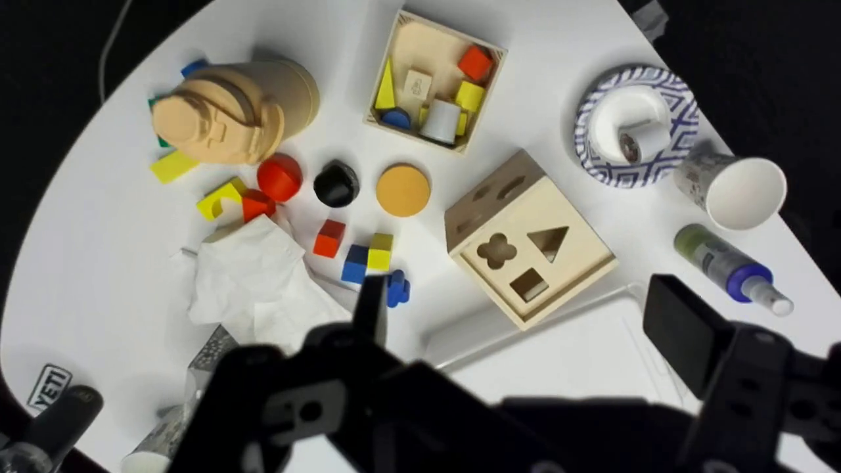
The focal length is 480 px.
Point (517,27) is 0.0 inches above the table.
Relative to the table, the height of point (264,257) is 2.9 inches.
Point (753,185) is 3.7 inches above the table.
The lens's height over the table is 25.4 inches.
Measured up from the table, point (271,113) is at 7.6 inches.
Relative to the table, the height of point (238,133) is 9.3 inches.
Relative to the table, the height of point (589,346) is 4.6 inches.
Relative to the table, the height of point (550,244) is 4.8 inches.
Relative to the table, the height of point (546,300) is 5.3 inches.
